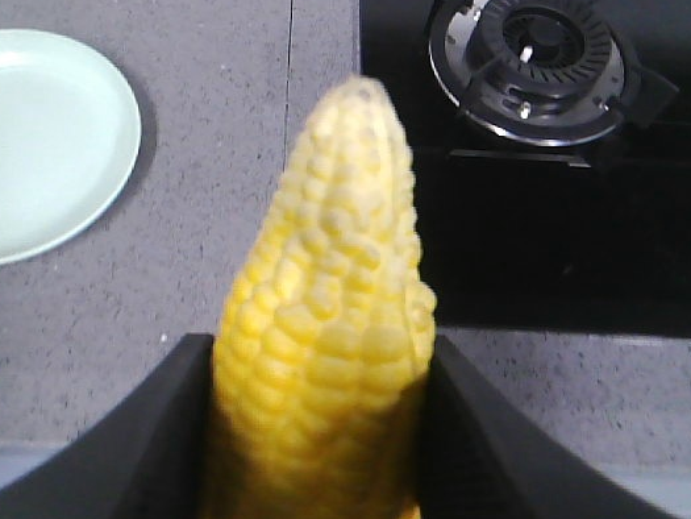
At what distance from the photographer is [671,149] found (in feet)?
1.758

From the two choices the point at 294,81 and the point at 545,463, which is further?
the point at 294,81

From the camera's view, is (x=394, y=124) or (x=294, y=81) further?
(x=294, y=81)

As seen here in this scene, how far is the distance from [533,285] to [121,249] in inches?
11.29

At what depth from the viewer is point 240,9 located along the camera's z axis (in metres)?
0.552

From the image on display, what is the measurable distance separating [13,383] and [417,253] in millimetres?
366

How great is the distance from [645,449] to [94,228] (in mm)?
388

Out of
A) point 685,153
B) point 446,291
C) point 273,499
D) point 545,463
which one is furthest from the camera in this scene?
point 685,153

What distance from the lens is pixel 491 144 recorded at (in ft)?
1.700

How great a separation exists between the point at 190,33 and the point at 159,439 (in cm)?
51.3

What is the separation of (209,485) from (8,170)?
16.48 inches

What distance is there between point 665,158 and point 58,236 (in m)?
0.463

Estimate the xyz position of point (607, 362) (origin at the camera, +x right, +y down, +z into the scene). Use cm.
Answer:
(17.4, 6.8, 44.8)

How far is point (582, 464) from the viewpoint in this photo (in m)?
0.082

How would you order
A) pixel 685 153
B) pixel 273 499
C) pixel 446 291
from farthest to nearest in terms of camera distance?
pixel 685 153, pixel 446 291, pixel 273 499

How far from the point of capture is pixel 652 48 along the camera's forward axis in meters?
0.585

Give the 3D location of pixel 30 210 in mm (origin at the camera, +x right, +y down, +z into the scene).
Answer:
(-216, -34, 437)

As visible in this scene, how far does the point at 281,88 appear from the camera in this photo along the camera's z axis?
1.686 feet

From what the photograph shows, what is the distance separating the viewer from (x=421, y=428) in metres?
0.110

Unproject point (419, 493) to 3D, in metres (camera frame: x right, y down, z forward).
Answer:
(0.012, 0.039, 0.113)

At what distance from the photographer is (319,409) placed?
0.096 metres

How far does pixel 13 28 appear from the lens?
20.52 inches

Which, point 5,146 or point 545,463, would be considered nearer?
point 545,463
